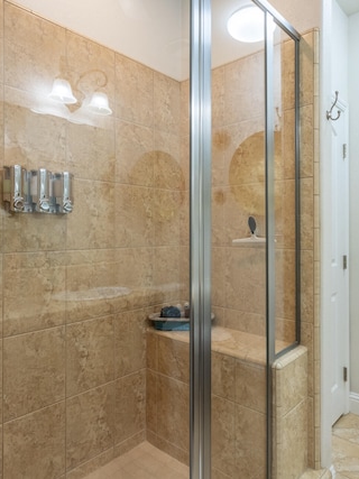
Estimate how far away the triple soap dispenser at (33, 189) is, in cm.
140.2
